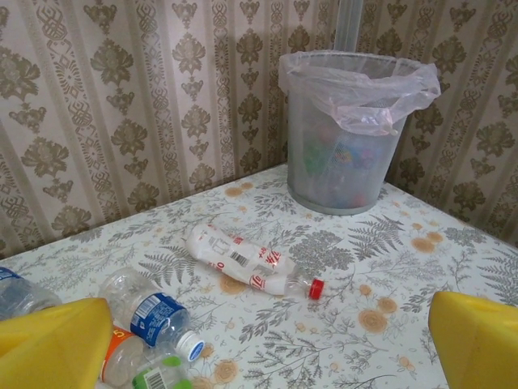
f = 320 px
1. is the gripper left of the white bottle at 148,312?
Nope.
2. In the camera view, which way is the red cap at 316,291 from the white bottle: left or right?
right
